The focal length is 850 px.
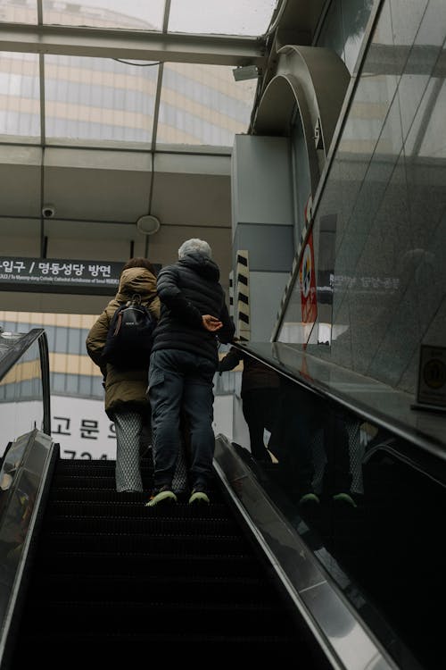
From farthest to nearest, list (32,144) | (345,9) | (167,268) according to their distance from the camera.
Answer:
(32,144)
(345,9)
(167,268)

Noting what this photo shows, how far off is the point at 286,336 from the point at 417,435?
17.1 ft

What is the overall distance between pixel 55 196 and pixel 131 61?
8.16 feet

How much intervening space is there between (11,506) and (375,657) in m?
1.77

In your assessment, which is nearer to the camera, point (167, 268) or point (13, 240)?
point (167, 268)

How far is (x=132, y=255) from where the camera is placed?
14664 mm

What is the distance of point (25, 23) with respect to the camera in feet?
35.4

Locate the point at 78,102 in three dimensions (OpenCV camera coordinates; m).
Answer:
(-2.15, -3.47, 12.70)

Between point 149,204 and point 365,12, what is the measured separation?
5.93m

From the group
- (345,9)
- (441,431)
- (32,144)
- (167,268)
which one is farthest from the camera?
(32,144)

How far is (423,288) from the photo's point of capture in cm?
444

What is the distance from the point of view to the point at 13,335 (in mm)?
6828

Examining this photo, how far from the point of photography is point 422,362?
3.12 m

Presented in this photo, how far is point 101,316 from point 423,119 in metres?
2.58

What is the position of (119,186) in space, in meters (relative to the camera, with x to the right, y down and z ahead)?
(-1.63, -2.33, 13.37)

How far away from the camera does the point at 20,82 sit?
41.8ft

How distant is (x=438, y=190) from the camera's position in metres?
4.32

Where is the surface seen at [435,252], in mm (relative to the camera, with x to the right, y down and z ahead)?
(1077, -418, 4312)

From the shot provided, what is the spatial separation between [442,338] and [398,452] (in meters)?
1.68

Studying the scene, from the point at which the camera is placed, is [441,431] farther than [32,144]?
No

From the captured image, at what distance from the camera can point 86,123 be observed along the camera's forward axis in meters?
13.1

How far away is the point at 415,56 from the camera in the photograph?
15.8 ft
